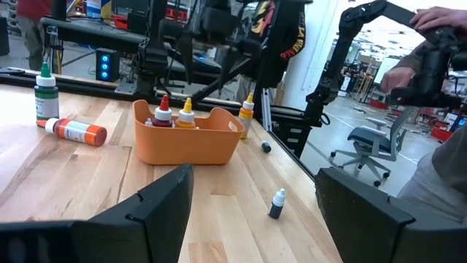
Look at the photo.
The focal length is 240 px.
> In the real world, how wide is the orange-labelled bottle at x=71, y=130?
The orange-labelled bottle at x=71, y=130 is roughly 3.3 cm across.
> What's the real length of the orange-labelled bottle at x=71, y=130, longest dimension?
Along its longest axis, the orange-labelled bottle at x=71, y=130 measures 14.0 cm.
